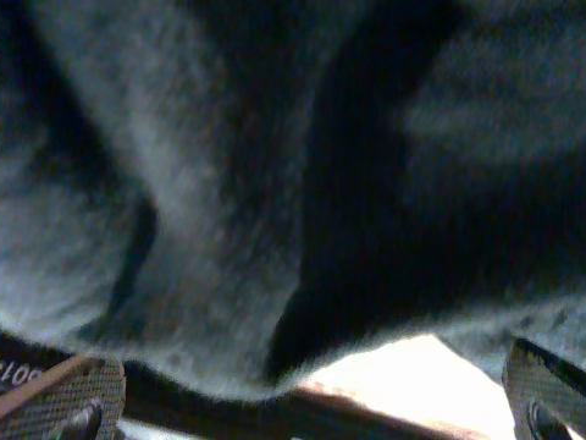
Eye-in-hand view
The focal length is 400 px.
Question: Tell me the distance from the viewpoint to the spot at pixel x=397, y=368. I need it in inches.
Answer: 5.8 inches

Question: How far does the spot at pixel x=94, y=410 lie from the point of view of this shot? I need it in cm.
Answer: 8.7 centimeters

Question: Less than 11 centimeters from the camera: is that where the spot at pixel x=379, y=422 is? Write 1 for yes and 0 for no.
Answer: 0

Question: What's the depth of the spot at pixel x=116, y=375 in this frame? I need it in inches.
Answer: 3.8 inches

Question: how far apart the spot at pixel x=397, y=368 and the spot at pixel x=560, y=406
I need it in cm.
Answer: 8.1 centimeters

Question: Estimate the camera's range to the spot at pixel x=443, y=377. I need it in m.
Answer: 0.146 meters

